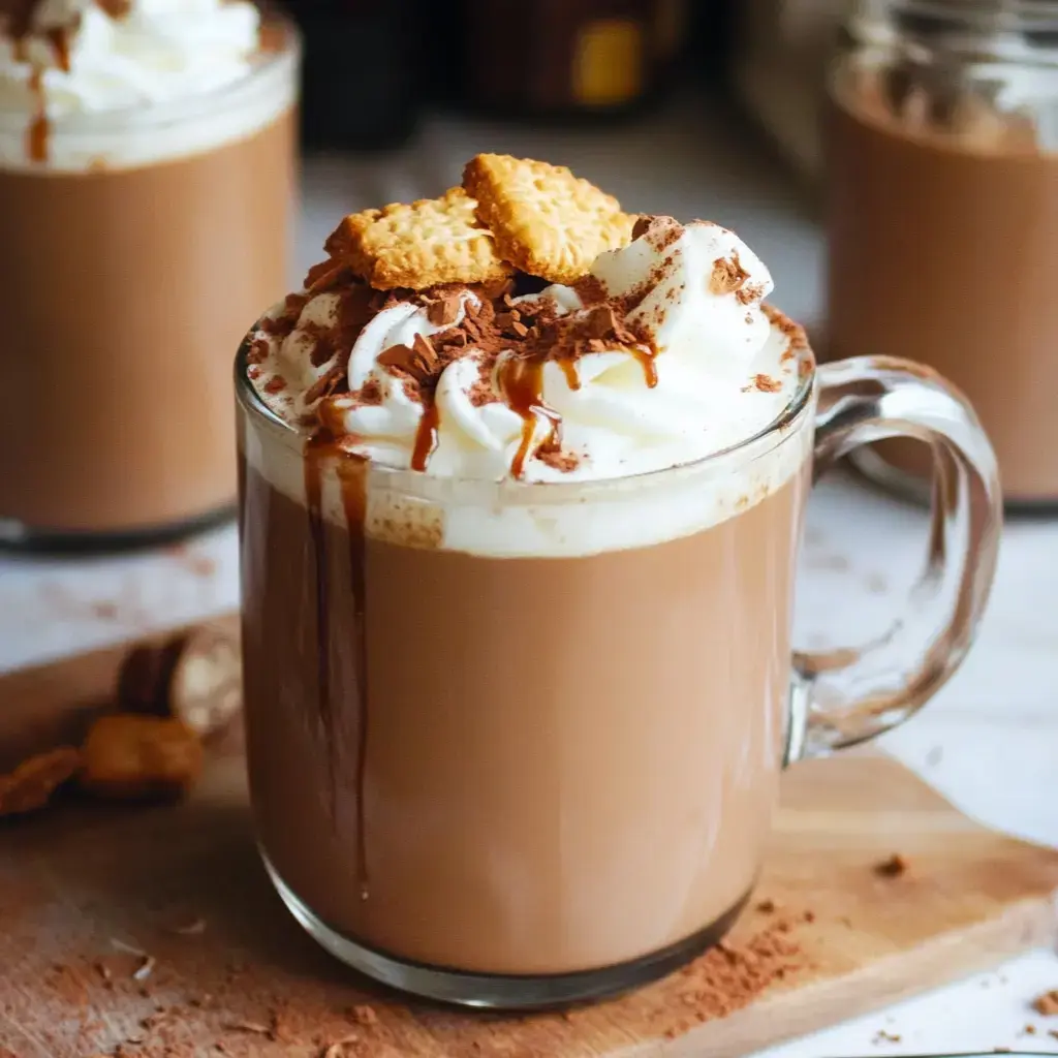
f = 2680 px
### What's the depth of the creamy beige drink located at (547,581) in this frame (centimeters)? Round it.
roughly 39 cm

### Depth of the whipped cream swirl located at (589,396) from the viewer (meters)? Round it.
roughly 0.38 m

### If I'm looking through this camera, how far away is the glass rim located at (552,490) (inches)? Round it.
roughly 15 in

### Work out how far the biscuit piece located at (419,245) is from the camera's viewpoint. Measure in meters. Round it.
roughly 0.40 m

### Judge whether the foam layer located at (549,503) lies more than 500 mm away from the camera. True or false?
false

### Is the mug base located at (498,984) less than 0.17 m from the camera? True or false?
false

